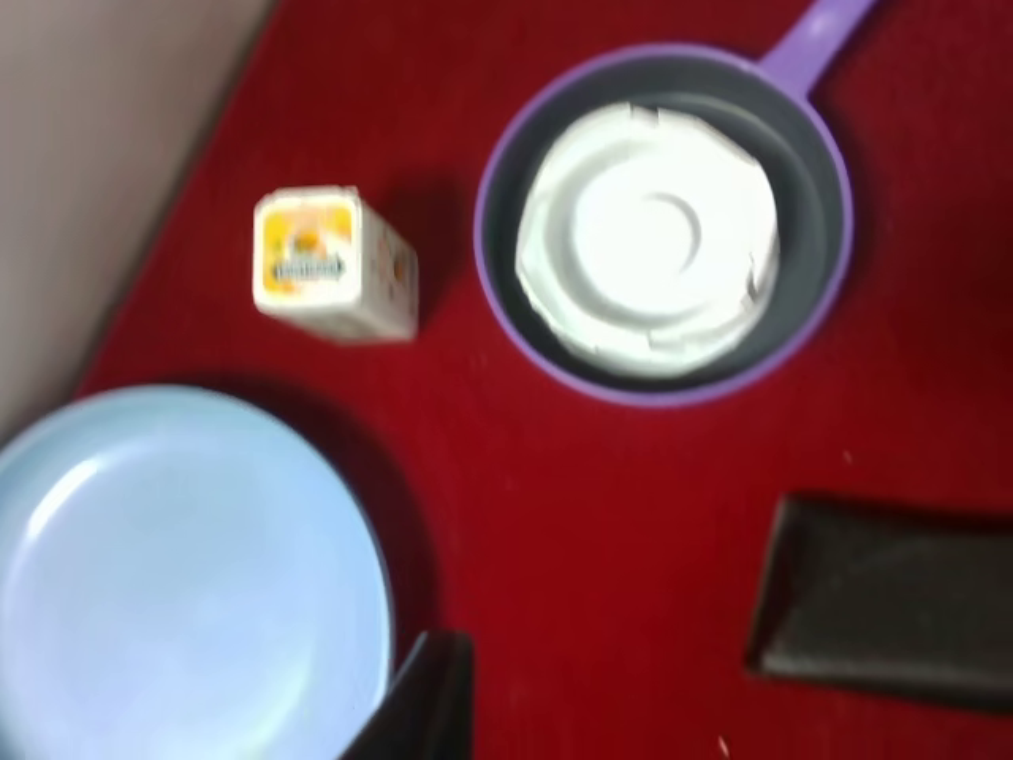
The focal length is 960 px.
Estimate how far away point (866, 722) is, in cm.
37.8
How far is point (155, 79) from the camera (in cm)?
43.2
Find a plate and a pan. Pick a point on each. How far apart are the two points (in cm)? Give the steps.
Plate: at (195, 597), depth: about 42.3 cm
Pan: at (754, 102), depth: about 38.6 cm
Difference across the image: about 31.3 cm
Depth difference = 42.3 - 38.6 = 3.7 cm
Straight-line distance = sqrt(difference across the image^2 + depth difference^2) = sqrt(31.3^2 + 3.7^2) = 31.5 cm
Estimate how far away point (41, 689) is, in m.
0.424
